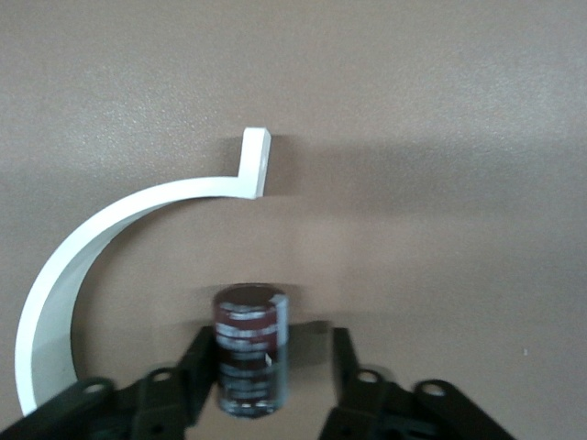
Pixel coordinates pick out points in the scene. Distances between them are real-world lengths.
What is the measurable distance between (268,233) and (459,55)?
106mm

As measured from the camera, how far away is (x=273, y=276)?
0.16m

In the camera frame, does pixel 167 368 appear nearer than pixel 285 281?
Yes

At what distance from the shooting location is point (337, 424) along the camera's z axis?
87 millimetres

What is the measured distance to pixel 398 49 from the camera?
14.0 centimetres

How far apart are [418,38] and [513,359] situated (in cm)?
15.0

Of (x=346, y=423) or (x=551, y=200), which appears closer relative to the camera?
(x=346, y=423)

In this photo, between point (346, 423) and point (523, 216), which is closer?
point (346, 423)

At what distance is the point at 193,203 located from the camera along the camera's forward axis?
151mm

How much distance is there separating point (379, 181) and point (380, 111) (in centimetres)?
2.9

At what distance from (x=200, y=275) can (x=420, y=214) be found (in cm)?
9.9

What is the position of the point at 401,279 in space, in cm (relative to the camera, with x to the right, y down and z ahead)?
(4.7, 2.5, 15.8)

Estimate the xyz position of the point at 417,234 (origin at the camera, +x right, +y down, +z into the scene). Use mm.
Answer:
(53, 4, 154)

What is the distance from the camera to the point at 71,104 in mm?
143

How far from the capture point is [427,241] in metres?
0.15

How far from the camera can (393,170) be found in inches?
5.87

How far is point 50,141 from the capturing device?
0.478ft

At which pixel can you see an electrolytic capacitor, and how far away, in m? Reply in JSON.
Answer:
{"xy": [250, 348], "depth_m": 0.132}
